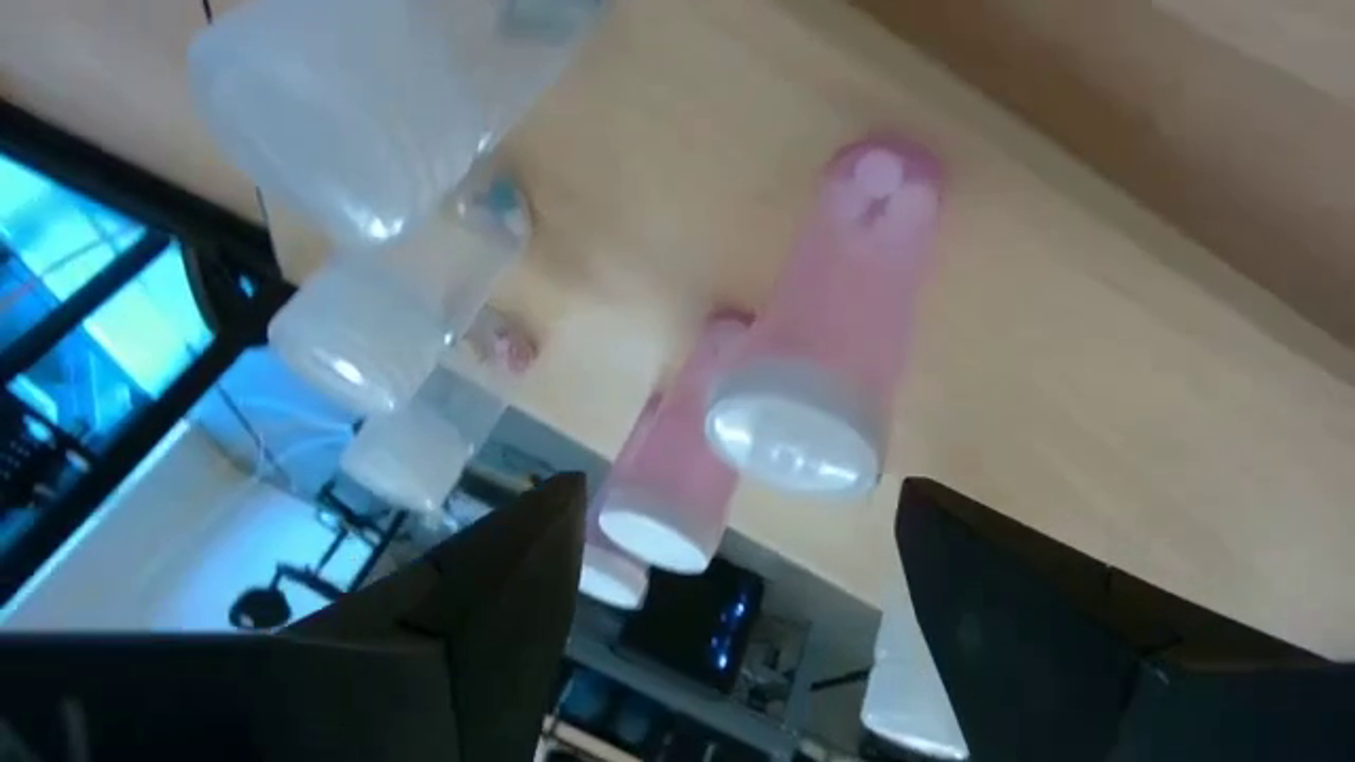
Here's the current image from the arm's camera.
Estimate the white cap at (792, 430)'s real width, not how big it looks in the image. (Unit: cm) 2.5 centimetres
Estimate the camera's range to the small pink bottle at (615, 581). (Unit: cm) 19.2 centimetres
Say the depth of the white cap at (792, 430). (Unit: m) 0.097 metres
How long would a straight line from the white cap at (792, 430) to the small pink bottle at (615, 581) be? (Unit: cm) 11.2 centimetres
